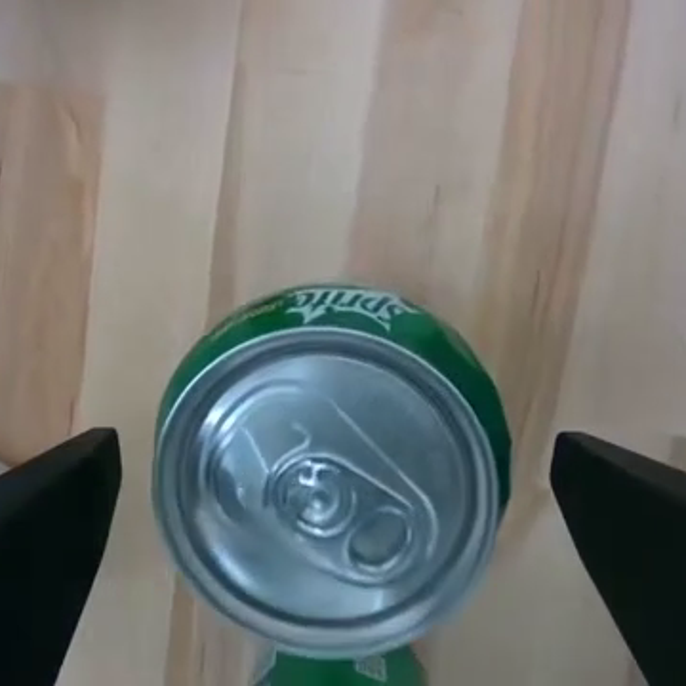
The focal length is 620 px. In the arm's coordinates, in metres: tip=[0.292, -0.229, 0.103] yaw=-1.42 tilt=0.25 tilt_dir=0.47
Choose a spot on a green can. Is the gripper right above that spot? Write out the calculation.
Green can: pixel (332, 467)
Where the gripper would land: (338, 456)
Gap right in the picture: about -0.001 m
Gap up in the picture: about 0.002 m
Picture right, in the arm's axes = (cos(yaw), sin(yaw)) = (cos(-1.42), sin(-1.42)) = (0.150, -0.989)
Picture up, in the arm's axes = (-sin(yaw), cos(yaw)) = (0.989, 0.150)
Move = gap right * picture right + gap up * picture up = -0.001 * (0.150, -0.989) + 0.002 * (0.989, 0.150) = (0.002, 0.001) m
Goal = tip + move = (0.292, -0.229) + (0.002, 0.001) = (0.294, -0.228) m
Length of the move = sqrt(0.002^2 + 0.001^2) = 0.002 m
Lined up (within 0.02 m)? 0.002 < 0.02, so yes
